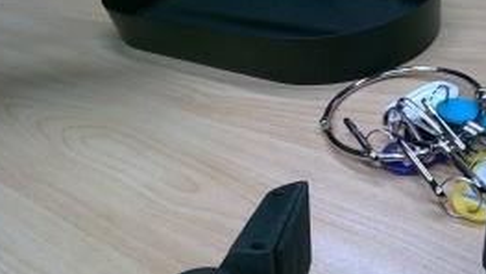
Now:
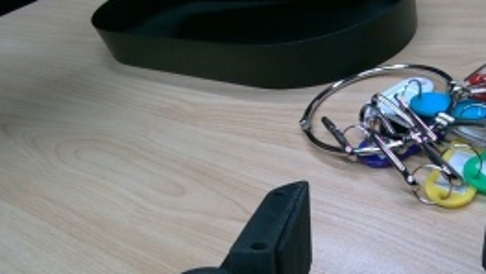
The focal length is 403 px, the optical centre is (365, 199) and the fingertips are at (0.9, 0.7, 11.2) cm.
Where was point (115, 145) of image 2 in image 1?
[124, 134]
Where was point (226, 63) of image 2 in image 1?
[243, 55]
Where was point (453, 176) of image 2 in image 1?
[484, 190]
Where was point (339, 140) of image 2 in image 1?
[362, 143]
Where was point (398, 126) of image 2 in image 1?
[424, 133]
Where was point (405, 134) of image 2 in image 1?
[432, 141]
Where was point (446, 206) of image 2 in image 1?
[475, 221]
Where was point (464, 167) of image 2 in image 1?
out of view
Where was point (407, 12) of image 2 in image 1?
[432, 12]
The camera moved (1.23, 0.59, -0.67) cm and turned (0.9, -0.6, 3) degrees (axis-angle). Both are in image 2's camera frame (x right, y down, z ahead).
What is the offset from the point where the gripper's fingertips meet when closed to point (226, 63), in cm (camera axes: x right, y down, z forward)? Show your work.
In image 1: (243, 55)
Lens distortion: small
With the camera's turn undone = (243, 55) rotated by (-0.9, 0.6, -3) degrees = (241, 69)
Parallax in x = 241 - 226 = 15 px
Pixels from centre = 241 - 365 = -124 px
Depth = (focal length * move right - pixels from centre * move ahead) / parallax = (403 * 1.23 - (-124) * (-0.67)) / 15 = (495.69 - 83.08) / 15 = 412.61 / 15 = 27.5 cm
Right of the camera = (x - centre x) * depth / focal length = (226 - 365) * 27.5 / 403 = -9.5 cm
Down from the camera = (y - centre y) * depth / focal length = (63 - 199) * 27.5 / 403 = -9.3 cm
Offset = (right, down, depth) - fingertips = (-9.5, -9.3, 27.5) - (0.9, 0.7, 11.2) = (-10.4, -10.0, 16.3) cm
Is that point where the fingertips would close? no
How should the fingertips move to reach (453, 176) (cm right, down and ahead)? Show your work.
In image 1: (484, 190)
Lens distortion: small
With the camera's turn undone = (484, 190) rotated by (-0.9, 0.6, -3) degrees = (488, 190)
Parallax in x = 488 - 453 = 35 px
Pixels from centre = 488 - 365 = 123 px
Depth = (focal length * move right - pixels from centre * move ahead) / parallax = (403 * 1.23 - 123 * (-0.67)) / 35 = (495.69 - (-82.41)) / 35 = 578.1 / 35 = 16.5 cm
Right of the camera = (x - centre x) * depth / focal length = (453 - 365) * 16.5 / 403 = 3.6 cm
Down from the camera = (y - centre y) * depth / focal length = (176 - 199) * 16.5 / 403 = -0.9 cm
Offset = (right, down, depth) - fingertips = (3.6, -0.9, 16.5) - (0.9, 0.7, 11.2) = (2.7, -1.6, 5.3) cm
Is that point where the fingertips would close? no
